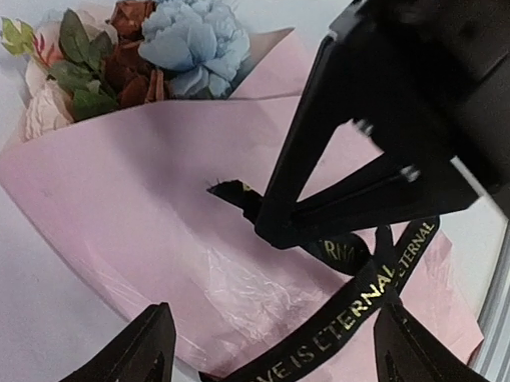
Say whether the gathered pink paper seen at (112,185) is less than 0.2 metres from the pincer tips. Yes
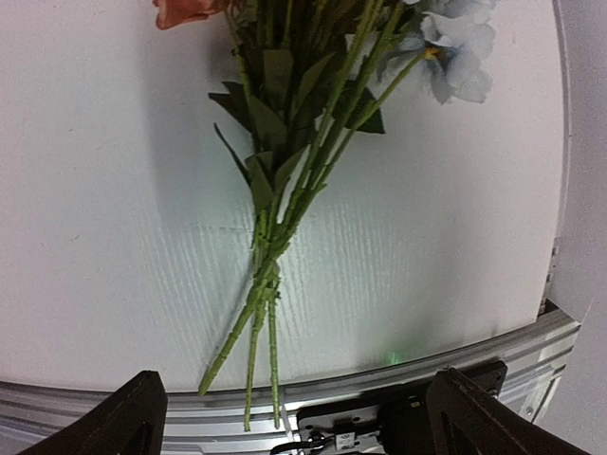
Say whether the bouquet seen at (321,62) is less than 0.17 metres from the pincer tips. Yes
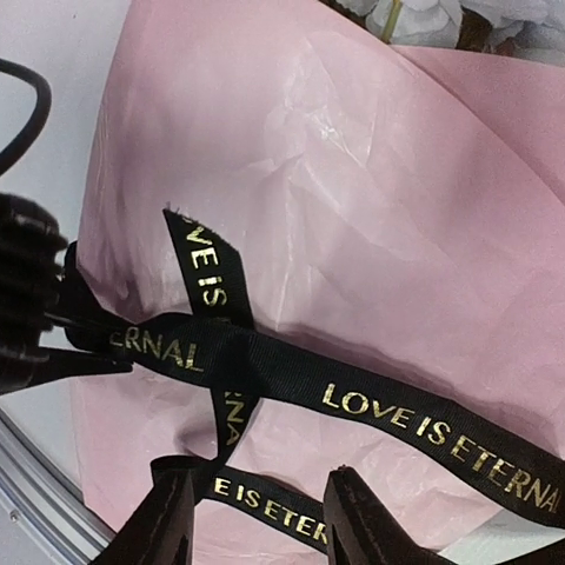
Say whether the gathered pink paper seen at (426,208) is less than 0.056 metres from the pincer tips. No
